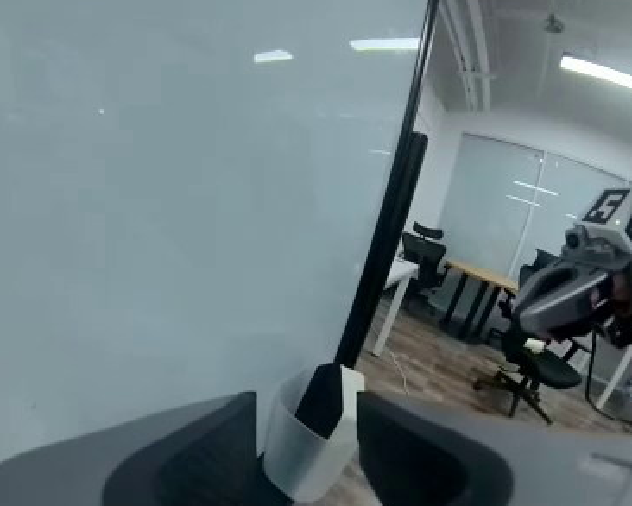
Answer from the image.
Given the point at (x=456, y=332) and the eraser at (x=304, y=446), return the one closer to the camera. The eraser at (x=304, y=446).
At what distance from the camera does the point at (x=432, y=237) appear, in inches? Approx. 114.5 in.
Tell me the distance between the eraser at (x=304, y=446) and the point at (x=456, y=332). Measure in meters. Approx. 3.194 m.
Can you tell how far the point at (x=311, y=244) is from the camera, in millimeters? Approx. 160 mm.
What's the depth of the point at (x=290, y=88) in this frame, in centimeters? Approx. 10.5 cm.
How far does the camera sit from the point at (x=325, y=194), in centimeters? Approx. 15.4 cm.
